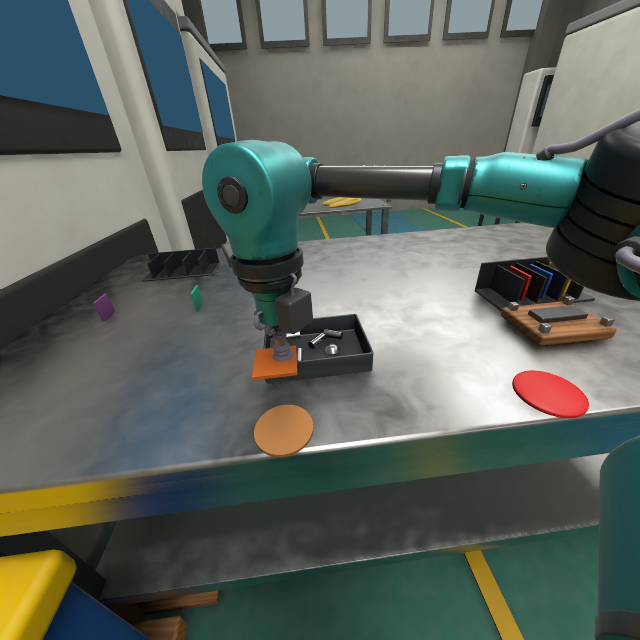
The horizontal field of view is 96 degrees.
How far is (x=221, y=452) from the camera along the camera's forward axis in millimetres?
365

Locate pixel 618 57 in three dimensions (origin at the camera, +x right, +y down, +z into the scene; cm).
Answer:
(353.9, -311.3, 337.2)

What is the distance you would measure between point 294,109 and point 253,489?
559.9cm

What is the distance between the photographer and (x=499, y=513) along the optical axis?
799 mm

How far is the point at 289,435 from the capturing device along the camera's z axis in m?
0.375

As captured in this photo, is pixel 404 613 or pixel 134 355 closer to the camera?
pixel 134 355

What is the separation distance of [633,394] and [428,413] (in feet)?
0.974

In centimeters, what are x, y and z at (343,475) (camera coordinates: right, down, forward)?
(3.5, 22.9, 41.9)

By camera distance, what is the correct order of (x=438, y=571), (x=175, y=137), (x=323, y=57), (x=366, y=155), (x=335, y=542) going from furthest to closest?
1. (x=366, y=155)
2. (x=323, y=57)
3. (x=175, y=137)
4. (x=438, y=571)
5. (x=335, y=542)

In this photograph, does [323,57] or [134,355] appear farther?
[323,57]

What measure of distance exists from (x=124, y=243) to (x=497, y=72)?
20.789ft

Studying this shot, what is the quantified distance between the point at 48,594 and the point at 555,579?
127.4 cm

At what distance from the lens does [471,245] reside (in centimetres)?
99.9

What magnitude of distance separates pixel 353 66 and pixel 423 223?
104.35 inches

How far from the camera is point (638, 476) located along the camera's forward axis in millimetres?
81

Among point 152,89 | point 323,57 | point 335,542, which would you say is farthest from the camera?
point 323,57

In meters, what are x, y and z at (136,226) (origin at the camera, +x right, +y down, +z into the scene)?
(-0.758, -0.386, 1.174)

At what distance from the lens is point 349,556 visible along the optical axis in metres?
0.735

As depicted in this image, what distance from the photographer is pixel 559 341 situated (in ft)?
1.627

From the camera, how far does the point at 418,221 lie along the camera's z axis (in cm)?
479.5

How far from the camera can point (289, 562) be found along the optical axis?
73.1 centimetres

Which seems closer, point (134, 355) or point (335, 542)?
point (134, 355)

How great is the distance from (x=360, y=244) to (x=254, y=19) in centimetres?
509.4
